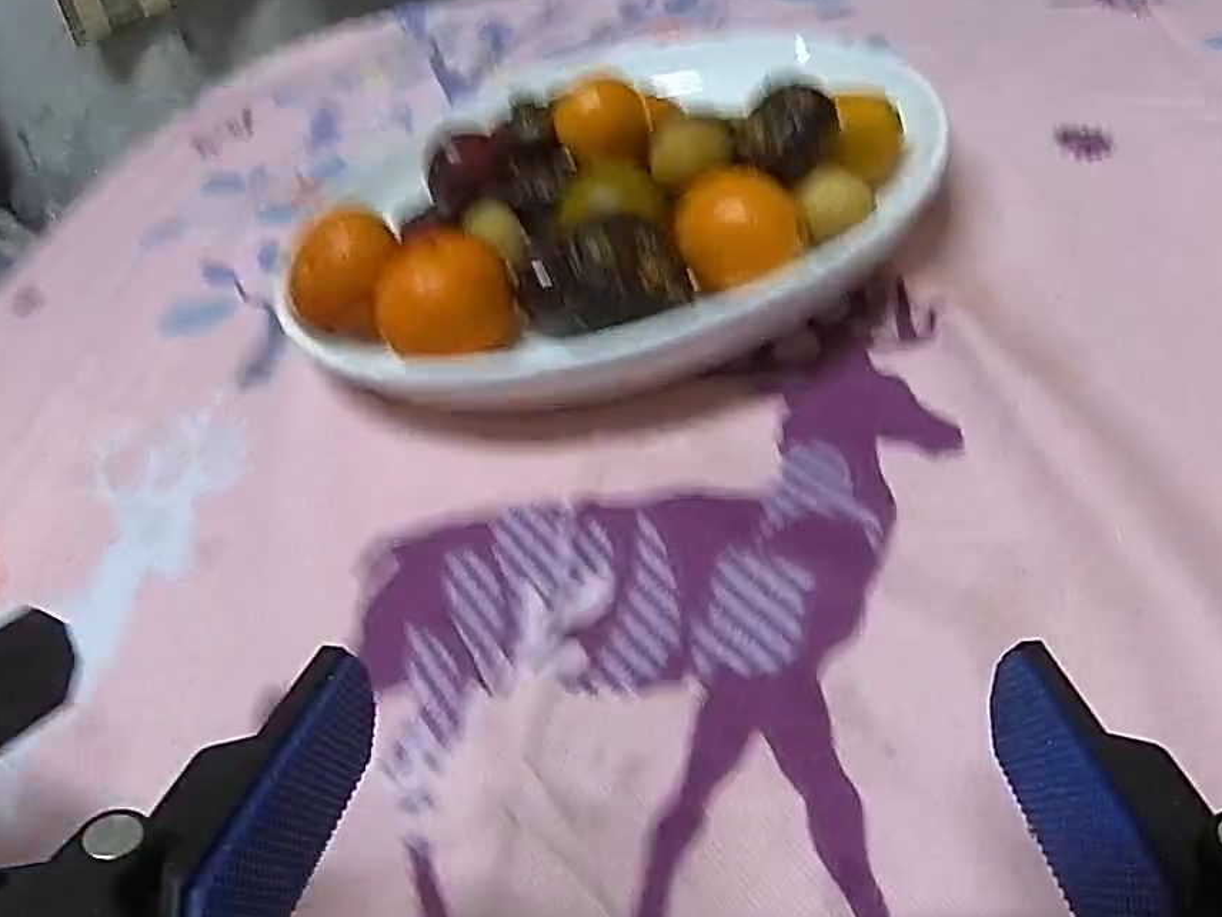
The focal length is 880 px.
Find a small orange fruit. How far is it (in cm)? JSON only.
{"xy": [738, 229], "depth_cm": 25.3}
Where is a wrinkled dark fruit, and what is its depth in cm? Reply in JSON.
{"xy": [794, 126], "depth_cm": 26.4}
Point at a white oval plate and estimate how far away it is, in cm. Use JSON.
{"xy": [723, 74], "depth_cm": 38.8}
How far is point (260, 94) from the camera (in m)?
0.622
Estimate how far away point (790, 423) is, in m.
0.237
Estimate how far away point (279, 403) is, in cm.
30.0
